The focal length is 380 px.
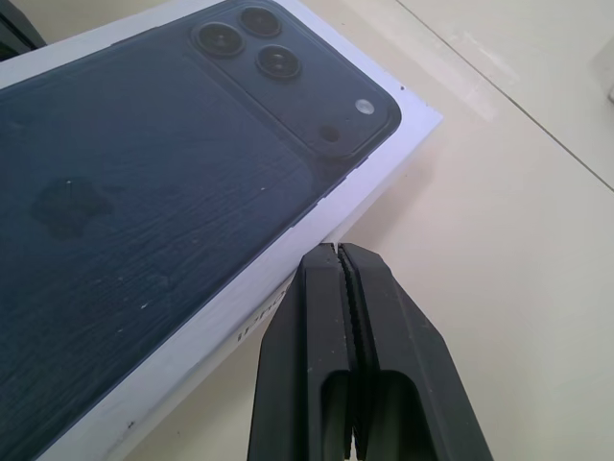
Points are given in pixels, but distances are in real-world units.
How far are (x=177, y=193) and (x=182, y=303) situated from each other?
0.029 meters

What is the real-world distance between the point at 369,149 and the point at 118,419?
96 millimetres

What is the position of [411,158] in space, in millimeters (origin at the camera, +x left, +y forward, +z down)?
(-37, 128, -24)

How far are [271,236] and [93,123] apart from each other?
0.056 metres

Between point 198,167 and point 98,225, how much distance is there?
2.8 centimetres

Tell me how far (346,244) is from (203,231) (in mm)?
36

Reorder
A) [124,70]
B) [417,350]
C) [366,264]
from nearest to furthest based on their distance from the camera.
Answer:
[417,350], [366,264], [124,70]

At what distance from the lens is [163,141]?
0.332 ft

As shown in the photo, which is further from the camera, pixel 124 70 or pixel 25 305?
pixel 124 70

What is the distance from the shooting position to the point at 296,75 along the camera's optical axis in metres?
0.126

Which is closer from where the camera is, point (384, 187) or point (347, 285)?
point (347, 285)

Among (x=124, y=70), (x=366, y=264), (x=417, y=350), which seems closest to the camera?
(x=417, y=350)

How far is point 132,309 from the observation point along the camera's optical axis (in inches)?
3.19

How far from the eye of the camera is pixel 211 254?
0.090 metres

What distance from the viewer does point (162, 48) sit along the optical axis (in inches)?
4.59

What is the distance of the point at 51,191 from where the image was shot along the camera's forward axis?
88mm

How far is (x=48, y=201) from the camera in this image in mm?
87

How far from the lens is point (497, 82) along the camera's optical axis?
0.231 meters

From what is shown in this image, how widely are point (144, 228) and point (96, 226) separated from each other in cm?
1.1

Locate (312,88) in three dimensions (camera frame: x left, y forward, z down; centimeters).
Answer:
(-0.3, 12.5, -4.7)

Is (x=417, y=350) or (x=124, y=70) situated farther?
(x=124, y=70)

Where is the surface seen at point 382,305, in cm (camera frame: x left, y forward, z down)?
(-1.5, 6.9, 1.4)

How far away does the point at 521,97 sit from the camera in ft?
0.759
